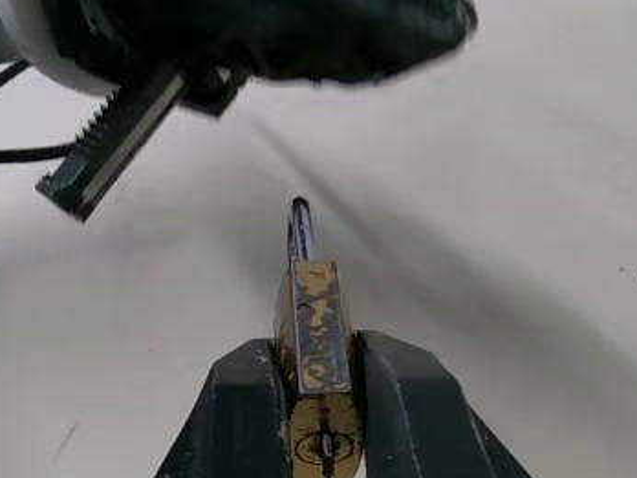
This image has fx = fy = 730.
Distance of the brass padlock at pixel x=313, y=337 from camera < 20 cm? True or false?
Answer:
True.
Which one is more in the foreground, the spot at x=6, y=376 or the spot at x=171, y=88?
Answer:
spot at x=171, y=88
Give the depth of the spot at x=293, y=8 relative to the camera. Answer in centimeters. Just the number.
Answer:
13.8
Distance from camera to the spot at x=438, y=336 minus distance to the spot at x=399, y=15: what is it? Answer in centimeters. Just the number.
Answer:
9.3
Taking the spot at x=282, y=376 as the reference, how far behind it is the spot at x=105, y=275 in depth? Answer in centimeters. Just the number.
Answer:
20.7
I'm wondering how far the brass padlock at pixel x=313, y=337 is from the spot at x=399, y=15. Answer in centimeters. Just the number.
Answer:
6.7
